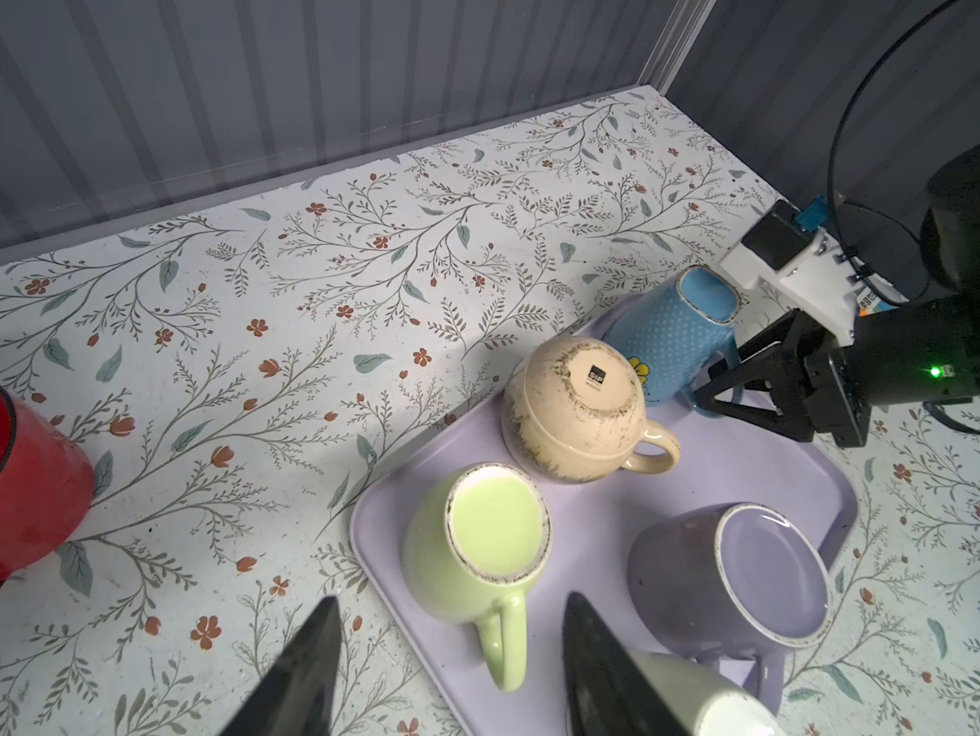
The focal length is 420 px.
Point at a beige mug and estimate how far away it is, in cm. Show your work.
Location: (573, 412)
Opposite edges: (502, 418), (644, 400)
Size in pixels = sqrt((644 - 502)^2 + (418 - 400)^2) = 143 px
True size ≈ 9.7 cm
Distance from the camera = focal length * true size / size in pixels = 420 * 9.7 / 143 = 28.5 cm
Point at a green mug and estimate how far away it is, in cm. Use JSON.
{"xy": [477, 540], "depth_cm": 20.8}
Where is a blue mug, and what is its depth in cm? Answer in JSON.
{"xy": [670, 333], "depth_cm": 32.9}
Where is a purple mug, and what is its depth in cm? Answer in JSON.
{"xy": [728, 582], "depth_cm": 24.0}
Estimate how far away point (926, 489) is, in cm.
40.6
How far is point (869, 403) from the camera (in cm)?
27.5
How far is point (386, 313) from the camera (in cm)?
39.2
